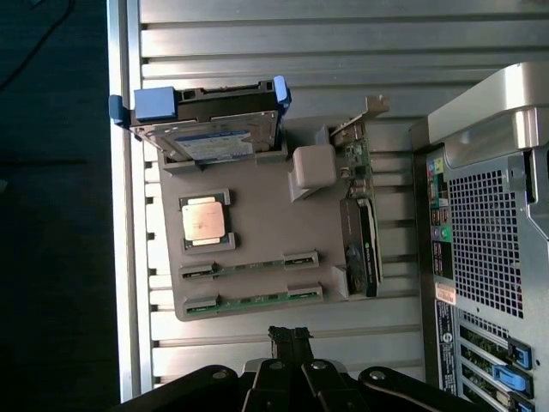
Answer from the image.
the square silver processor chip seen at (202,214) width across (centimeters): 4.2
